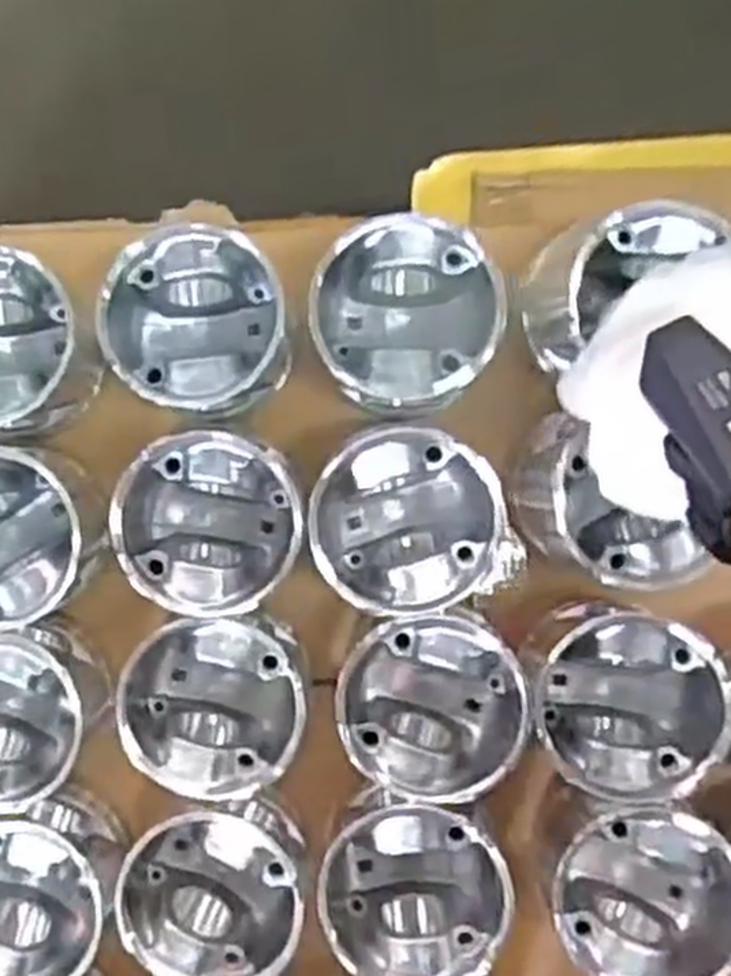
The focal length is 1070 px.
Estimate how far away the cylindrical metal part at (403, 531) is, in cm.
55.4
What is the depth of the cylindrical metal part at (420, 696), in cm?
56.8
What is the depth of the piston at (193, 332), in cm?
57.8
